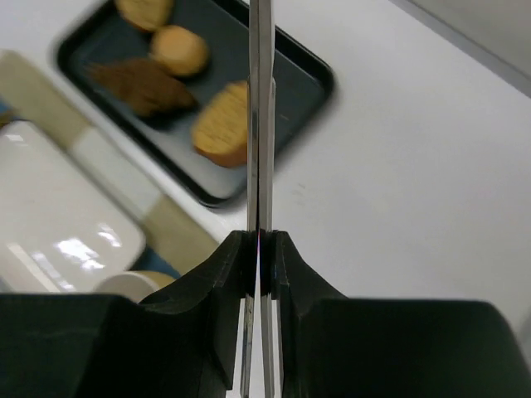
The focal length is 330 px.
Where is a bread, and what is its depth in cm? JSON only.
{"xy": [179, 50], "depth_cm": 41.1}
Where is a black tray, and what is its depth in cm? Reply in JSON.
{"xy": [105, 39], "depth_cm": 46.3}
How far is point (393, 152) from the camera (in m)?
0.411
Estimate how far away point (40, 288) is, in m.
0.384
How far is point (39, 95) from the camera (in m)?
0.445
